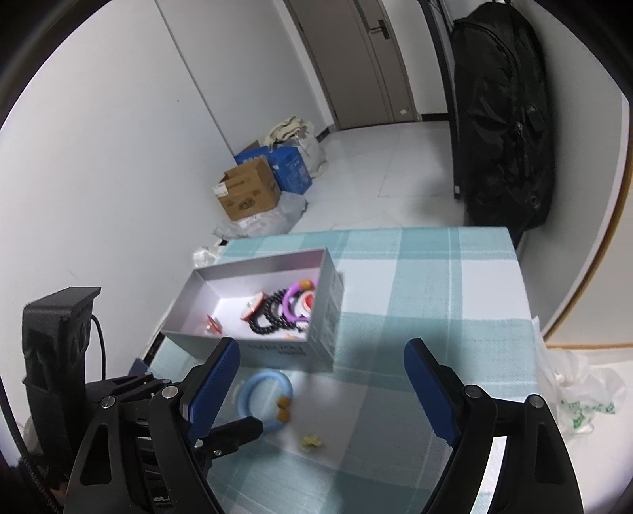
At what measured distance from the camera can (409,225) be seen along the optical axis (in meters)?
0.933

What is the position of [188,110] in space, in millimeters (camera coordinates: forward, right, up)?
(877, -674, 819)

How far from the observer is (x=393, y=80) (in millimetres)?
1631

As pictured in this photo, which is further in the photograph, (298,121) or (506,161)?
(298,121)

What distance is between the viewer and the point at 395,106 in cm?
184.0

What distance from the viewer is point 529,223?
309 millimetres

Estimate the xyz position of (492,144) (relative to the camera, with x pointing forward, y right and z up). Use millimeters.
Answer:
(264, 258, 197)

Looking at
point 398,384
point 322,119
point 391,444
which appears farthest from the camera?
point 322,119

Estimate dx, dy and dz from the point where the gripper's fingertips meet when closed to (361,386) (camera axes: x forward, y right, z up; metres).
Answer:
(0.056, 0.031, -0.056)

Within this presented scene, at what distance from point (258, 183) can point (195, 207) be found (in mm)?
342

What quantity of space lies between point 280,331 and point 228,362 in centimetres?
15.7

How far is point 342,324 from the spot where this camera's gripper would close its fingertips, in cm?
10.8

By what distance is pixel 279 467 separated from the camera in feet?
0.494

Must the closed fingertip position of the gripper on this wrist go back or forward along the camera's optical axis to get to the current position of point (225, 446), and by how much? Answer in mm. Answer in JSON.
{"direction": "back", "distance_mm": 20}

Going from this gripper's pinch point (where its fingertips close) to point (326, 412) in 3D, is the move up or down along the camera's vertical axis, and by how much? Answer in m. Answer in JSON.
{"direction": "down", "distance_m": 0.077}

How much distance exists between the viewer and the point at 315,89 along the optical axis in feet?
6.261

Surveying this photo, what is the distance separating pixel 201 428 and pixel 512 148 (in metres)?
0.436

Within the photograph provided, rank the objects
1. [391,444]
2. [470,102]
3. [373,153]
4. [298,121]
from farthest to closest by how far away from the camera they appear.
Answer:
1. [373,153]
2. [298,121]
3. [470,102]
4. [391,444]

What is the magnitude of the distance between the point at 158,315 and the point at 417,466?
112.2 cm

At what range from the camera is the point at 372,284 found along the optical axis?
0.256 meters

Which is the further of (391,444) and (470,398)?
(391,444)

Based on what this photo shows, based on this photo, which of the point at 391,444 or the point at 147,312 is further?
the point at 147,312

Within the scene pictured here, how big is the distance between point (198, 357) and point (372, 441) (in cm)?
21.5

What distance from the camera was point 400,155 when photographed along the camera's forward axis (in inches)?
55.80

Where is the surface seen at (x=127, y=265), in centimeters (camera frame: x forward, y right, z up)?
(76.1, -79.5, 3.8)

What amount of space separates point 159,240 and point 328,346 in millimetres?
1022

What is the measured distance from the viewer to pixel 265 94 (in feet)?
4.441
